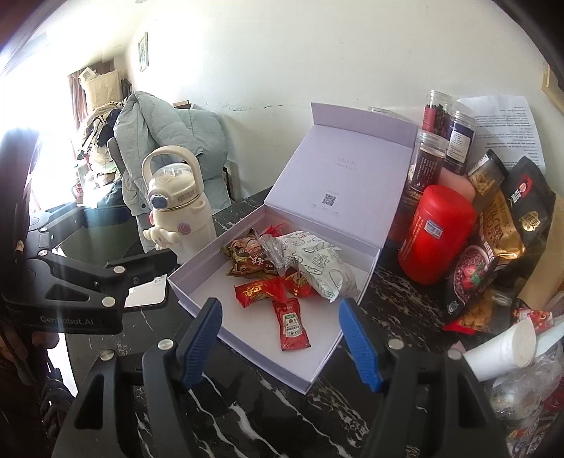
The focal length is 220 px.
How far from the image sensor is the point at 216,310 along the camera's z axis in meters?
0.110

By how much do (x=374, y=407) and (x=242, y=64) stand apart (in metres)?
1.014

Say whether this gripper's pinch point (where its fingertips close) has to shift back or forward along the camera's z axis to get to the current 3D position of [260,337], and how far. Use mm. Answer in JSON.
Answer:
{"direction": "forward", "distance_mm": 138}

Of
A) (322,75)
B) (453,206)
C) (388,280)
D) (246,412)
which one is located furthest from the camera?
(322,75)

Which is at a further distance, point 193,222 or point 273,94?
point 273,94

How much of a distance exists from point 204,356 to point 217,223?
39.7 cm

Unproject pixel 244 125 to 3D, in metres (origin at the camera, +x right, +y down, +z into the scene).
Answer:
(-0.149, -0.489, 0.788)

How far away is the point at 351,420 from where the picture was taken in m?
0.180

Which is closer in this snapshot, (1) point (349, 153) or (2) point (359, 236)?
(2) point (359, 236)

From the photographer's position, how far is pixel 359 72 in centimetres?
38.9

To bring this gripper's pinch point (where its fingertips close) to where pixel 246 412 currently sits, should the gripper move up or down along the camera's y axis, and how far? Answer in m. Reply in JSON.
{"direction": "down", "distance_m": 0.158}

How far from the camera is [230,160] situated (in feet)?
3.188

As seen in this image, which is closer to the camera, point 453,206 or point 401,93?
point 453,206

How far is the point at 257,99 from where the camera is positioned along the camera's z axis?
66.7 centimetres

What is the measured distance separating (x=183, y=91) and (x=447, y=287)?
4.863ft

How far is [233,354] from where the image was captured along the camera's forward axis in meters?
0.250

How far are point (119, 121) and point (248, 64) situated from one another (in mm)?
575

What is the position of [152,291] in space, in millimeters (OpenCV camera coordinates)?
(-211, 78, 308)

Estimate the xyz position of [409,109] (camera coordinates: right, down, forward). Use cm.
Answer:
(30.0, -31.3, 36.4)

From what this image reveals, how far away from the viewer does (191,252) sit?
32.7 cm

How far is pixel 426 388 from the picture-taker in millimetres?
191

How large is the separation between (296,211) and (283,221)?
1.44 inches

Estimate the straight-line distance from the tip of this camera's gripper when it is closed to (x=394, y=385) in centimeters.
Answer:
8.5

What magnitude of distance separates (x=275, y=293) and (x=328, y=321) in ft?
0.275

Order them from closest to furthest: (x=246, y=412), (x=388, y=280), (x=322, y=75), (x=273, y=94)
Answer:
(x=246, y=412), (x=388, y=280), (x=322, y=75), (x=273, y=94)

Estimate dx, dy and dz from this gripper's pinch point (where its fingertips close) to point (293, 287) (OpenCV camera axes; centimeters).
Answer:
(1.8, 2.7, 18.3)

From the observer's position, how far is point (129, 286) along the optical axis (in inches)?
4.08
